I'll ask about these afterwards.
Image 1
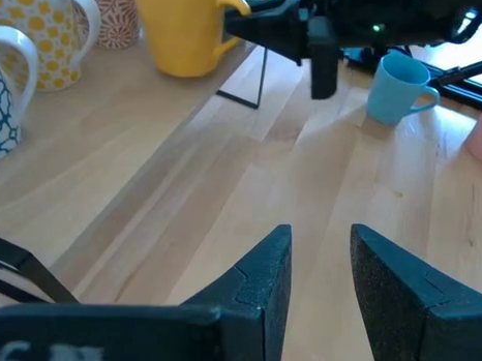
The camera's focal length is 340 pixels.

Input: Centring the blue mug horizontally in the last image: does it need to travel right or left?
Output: left
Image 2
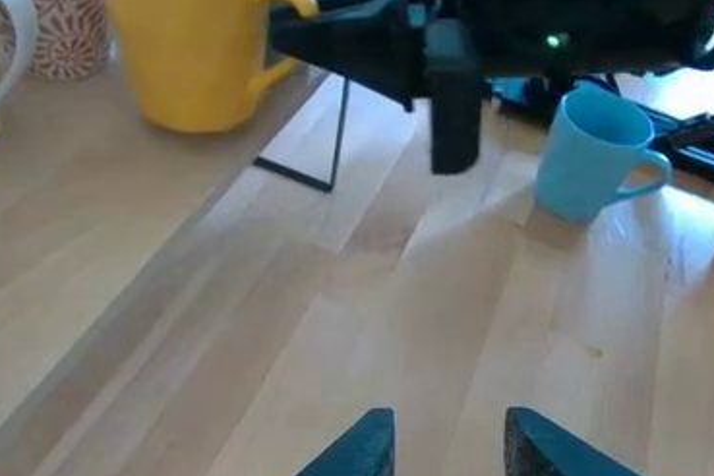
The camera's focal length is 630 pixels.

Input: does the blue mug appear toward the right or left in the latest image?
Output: right
